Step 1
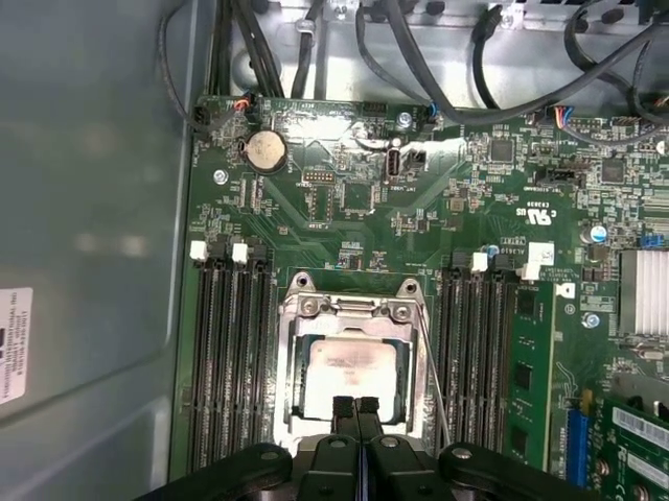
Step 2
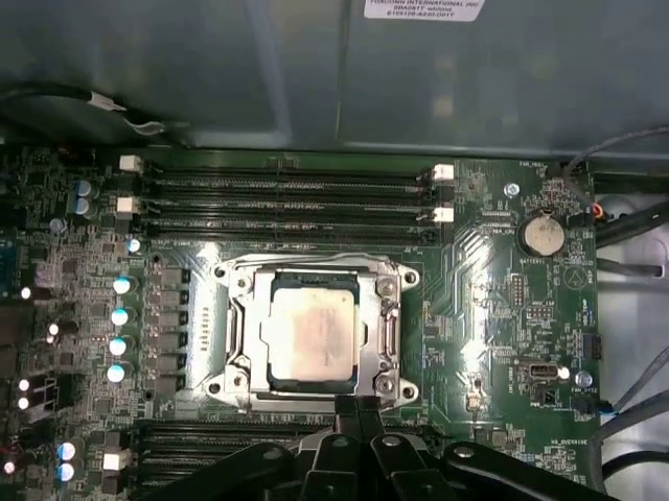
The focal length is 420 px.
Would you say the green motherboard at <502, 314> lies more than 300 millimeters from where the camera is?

No.

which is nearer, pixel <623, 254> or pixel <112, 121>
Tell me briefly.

Closer: pixel <112, 121>

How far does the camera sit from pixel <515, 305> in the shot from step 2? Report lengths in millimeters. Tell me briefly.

Roughly 206 millimeters.

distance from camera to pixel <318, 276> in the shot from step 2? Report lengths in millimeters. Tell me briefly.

Pixel <318, 276> in the shot from step 2 sits about 202 millimeters away.

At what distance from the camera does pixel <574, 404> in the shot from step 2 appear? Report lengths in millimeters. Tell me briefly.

The camera is 202 millimeters from pixel <574, 404> in the shot from step 2.

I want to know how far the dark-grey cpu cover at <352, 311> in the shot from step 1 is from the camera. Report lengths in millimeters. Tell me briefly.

About 207 millimeters from the camera.

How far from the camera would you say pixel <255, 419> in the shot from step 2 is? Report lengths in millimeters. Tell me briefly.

That's 198 millimeters.

